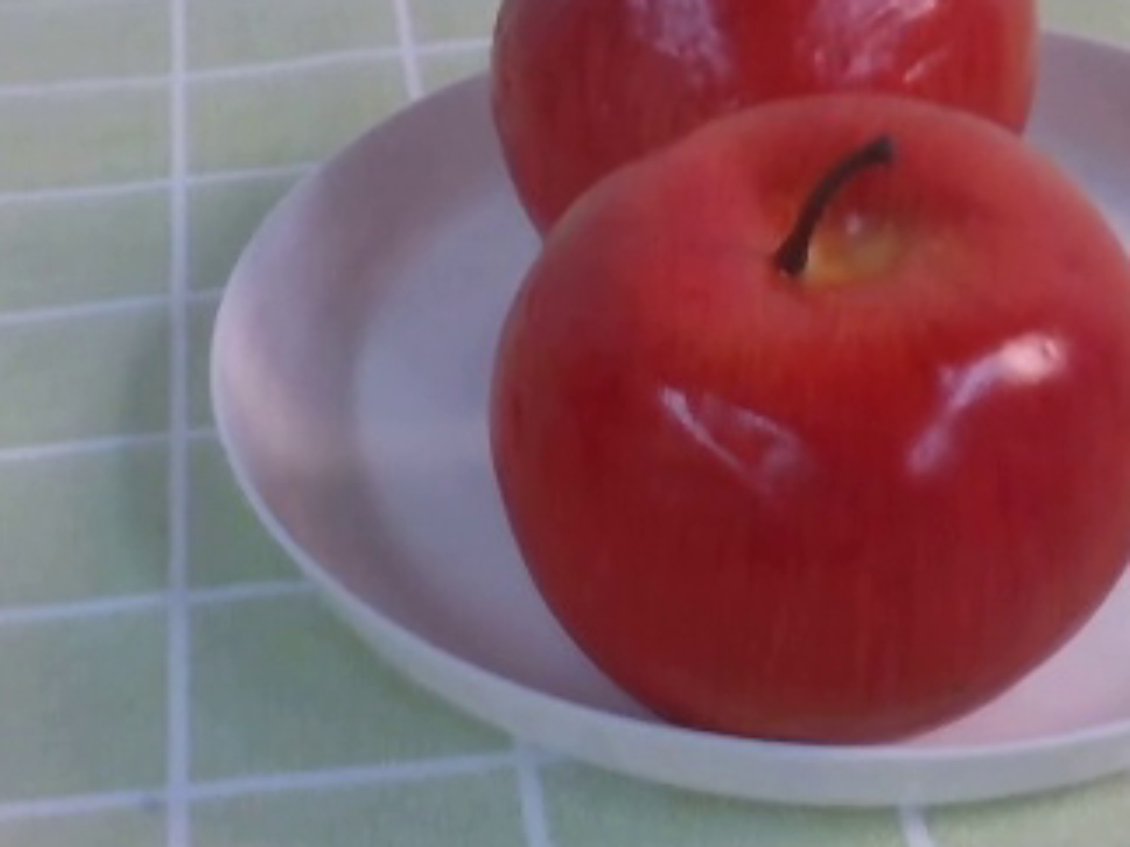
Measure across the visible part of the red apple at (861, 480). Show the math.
Real size ≈ 7.7 cm
Endpoints: (689, 135), (974, 705)
Size in pixels = √((974 − 689)² + (705 − 135)²) = 637 px
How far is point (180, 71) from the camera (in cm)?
43.4
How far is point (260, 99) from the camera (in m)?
0.422
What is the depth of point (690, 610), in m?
0.247
